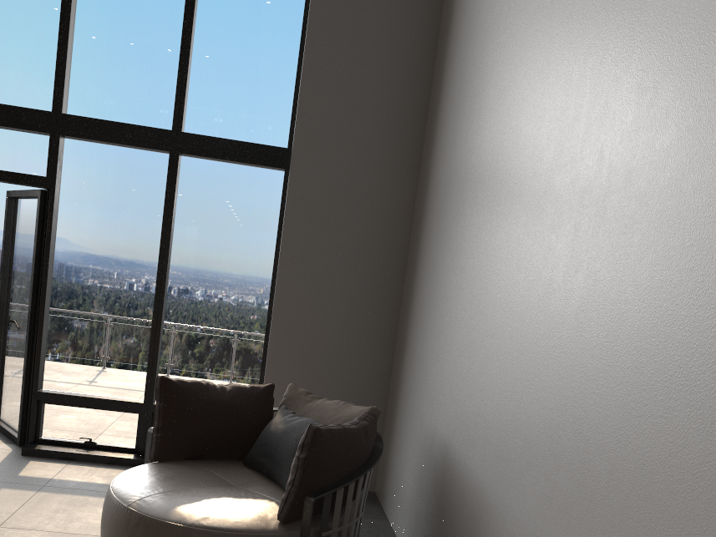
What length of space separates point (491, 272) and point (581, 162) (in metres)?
0.92

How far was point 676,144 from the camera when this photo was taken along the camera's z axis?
1.96 metres

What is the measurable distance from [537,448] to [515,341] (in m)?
0.53

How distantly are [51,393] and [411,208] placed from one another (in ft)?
10.0

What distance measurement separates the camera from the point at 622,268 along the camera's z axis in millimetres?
2137

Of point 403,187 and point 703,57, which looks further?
point 403,187

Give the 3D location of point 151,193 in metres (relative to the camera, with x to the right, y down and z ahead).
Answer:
(-1.56, -0.56, 5.64)

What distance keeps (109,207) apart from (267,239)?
120 cm

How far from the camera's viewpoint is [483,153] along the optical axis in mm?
3871

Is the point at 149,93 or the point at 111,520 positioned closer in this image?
the point at 111,520

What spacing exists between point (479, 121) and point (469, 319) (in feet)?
3.66

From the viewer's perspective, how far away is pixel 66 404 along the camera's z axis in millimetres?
5470

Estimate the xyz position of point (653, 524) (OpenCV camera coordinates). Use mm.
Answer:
(723, 623, 1727)

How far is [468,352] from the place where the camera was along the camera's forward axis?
140 inches

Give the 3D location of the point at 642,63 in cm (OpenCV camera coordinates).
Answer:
(83, -59, 224)

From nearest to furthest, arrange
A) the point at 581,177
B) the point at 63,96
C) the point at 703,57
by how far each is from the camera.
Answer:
the point at 703,57
the point at 581,177
the point at 63,96

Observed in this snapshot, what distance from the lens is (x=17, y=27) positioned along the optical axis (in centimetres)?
555

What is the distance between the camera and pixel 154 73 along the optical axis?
566cm

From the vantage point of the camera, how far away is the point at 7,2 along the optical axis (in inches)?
218

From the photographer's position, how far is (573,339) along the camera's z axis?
238 centimetres

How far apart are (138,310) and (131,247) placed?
18.8 inches

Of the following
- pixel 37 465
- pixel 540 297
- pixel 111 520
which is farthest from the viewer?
pixel 37 465

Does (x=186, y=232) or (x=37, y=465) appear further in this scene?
(x=186, y=232)
